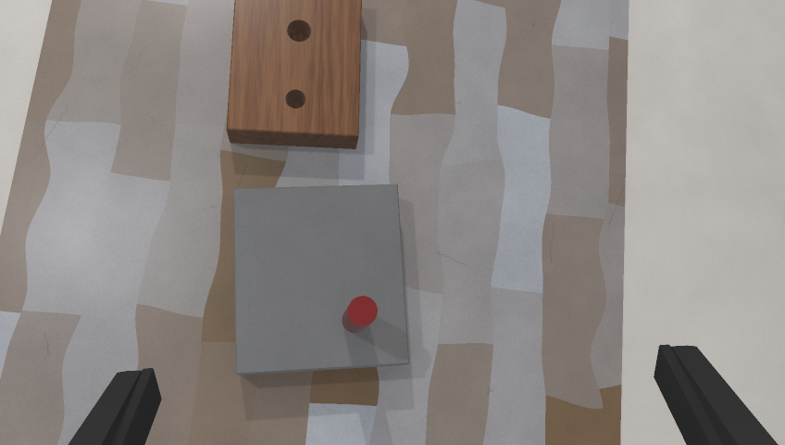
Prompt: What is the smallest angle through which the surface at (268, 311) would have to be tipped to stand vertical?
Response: Roughly 90°.

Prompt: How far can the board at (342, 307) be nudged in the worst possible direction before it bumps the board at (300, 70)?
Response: Roughly 21 mm.

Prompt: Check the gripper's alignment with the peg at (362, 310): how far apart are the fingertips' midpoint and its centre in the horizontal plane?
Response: Roughly 22 mm.

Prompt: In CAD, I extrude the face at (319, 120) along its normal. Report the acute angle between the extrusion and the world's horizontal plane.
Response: Roughly 90°.

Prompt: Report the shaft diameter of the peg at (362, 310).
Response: Roughly 10 mm.

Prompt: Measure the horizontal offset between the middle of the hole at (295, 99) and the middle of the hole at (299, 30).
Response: Roughly 30 mm.

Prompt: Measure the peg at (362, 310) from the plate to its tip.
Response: Roughly 36 mm.

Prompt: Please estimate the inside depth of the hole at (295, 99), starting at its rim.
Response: Roughly 14 mm.

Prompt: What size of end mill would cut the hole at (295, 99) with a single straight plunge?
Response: Roughly 8 mm.

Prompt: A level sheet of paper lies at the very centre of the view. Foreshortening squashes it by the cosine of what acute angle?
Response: Roughly 14°.

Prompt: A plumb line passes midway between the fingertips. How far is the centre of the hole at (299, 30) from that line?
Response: Roughly 143 mm.

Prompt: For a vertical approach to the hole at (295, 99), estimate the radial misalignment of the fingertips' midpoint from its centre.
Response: Roughly 113 mm.

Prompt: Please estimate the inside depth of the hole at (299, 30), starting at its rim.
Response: Roughly 13 mm.

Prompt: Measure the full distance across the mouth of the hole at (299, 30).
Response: Roughly 10 mm.

